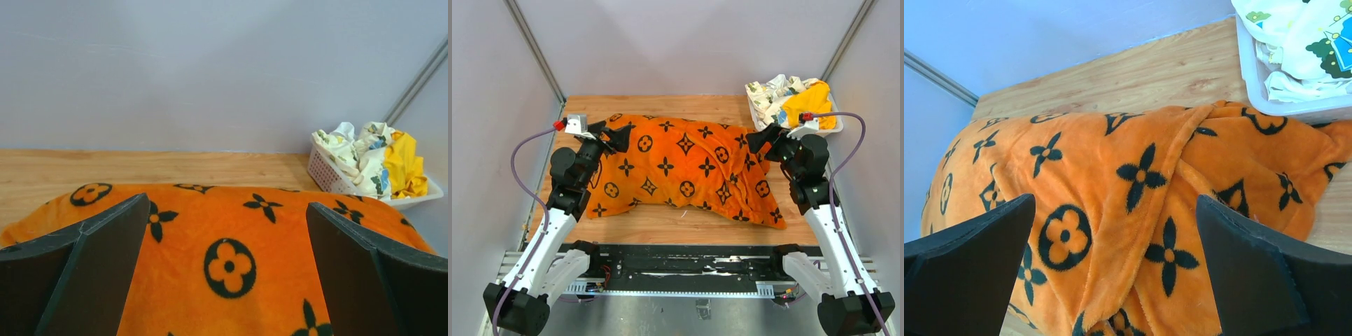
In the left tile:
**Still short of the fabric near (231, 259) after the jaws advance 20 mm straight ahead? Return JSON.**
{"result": true}

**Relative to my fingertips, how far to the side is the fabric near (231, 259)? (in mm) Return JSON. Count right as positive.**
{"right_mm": 3}

